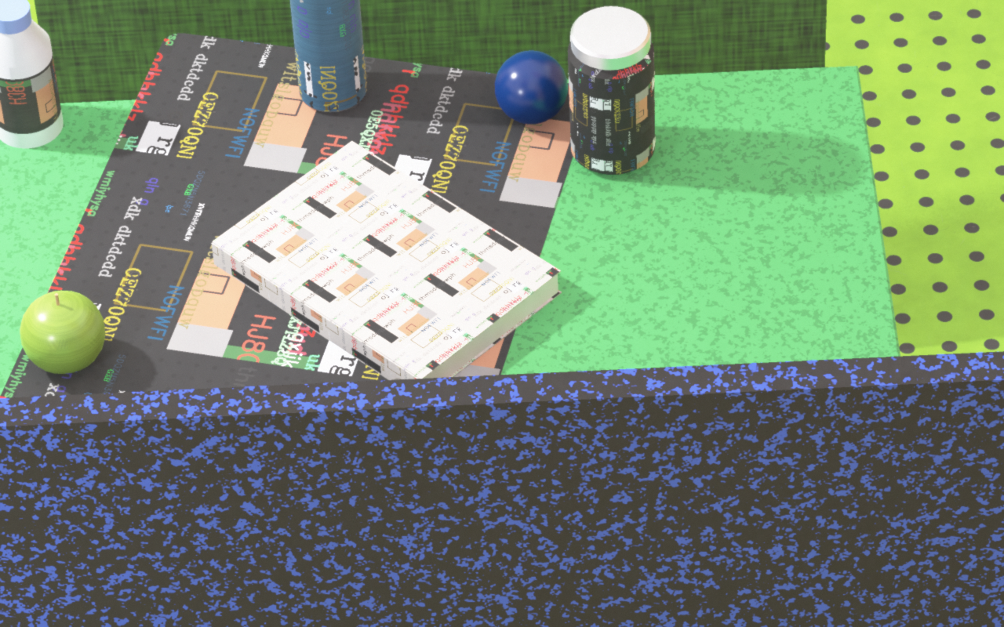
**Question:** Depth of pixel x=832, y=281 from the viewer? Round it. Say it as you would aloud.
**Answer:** Two hundred seventy-eight centimetres.

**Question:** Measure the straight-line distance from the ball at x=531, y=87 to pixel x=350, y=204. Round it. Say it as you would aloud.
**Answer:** Seventeen centimetres.

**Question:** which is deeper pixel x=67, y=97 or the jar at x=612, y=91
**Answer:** Pixel x=67, y=97.

